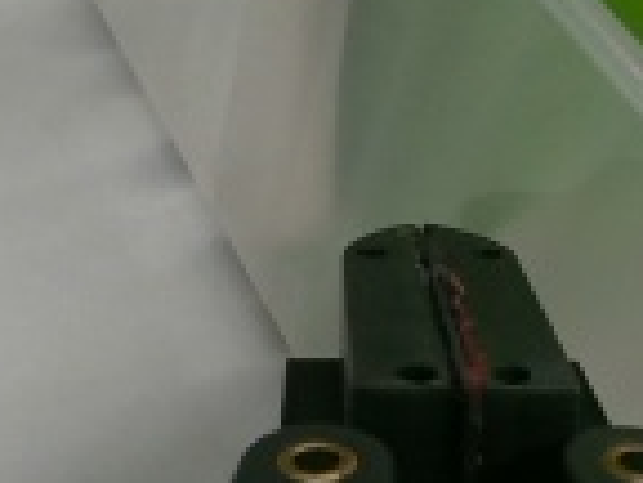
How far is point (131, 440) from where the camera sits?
14.5 cm

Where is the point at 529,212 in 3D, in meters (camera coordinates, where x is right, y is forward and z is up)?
(0.017, 0.081, 0.002)

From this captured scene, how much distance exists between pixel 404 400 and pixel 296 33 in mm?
66

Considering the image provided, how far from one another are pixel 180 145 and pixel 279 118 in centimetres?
4.5

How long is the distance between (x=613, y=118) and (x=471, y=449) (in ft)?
0.087

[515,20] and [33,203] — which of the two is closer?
[515,20]

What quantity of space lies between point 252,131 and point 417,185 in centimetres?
4.9

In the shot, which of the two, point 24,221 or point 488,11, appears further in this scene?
point 24,221

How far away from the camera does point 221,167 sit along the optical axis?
162mm

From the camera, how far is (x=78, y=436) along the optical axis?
14.4cm

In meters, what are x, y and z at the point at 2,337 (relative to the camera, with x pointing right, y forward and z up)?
(-0.050, 0.151, -0.015)

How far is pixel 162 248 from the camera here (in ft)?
0.557

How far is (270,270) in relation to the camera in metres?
0.155

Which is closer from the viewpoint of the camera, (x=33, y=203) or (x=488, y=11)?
(x=488, y=11)

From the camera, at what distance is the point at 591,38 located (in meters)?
0.072

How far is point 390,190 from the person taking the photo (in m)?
0.111

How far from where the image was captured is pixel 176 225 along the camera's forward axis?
173 mm

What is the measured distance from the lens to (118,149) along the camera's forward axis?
182mm

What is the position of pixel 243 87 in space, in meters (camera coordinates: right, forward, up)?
(-0.012, 0.144, 0.023)

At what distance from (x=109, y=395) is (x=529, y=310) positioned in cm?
8.9
